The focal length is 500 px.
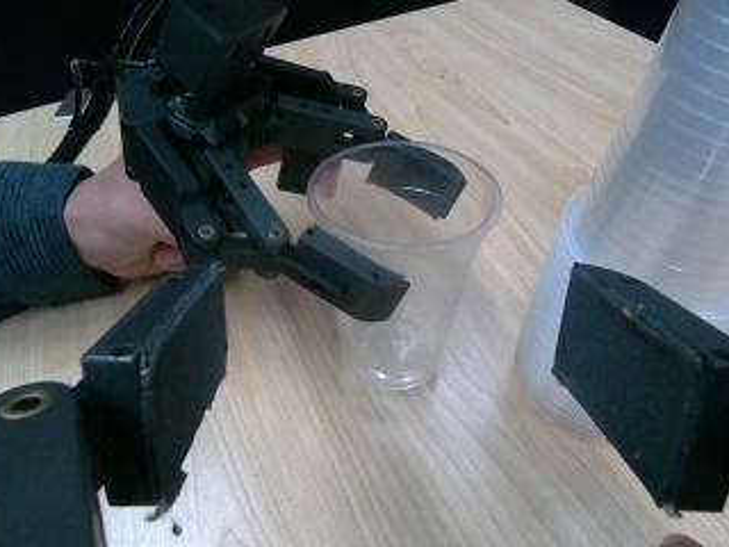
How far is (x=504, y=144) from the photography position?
0.376 metres

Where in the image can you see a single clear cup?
[406,267]

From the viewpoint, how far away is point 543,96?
42.0cm

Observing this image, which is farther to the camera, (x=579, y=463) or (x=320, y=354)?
(x=320, y=354)

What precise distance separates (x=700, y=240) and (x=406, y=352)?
0.114 metres

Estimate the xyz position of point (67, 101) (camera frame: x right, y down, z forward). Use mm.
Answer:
(-277, -160, 446)

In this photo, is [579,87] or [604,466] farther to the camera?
[579,87]

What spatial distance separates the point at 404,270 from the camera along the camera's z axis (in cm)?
17.4

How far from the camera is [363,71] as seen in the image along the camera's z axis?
0.461 m

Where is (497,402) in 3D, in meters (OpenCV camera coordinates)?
(0.063, 0.061, 0.237)

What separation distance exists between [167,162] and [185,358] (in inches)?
4.01

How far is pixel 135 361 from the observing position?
2.76 inches

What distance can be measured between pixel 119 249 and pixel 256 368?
9.2cm

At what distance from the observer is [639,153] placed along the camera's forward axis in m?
0.148

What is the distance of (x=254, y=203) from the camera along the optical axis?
0.551ft

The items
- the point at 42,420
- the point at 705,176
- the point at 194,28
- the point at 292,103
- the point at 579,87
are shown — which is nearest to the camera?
the point at 42,420

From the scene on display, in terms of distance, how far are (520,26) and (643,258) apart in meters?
0.445

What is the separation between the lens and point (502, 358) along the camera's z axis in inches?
9.94
